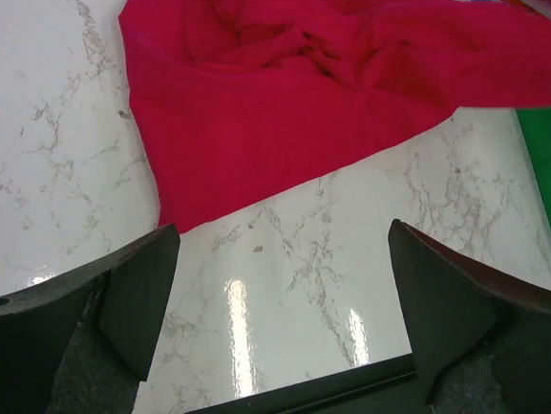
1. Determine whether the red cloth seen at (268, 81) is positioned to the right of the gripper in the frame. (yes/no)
No.
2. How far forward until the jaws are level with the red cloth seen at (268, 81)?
Something like 28.8 centimeters.
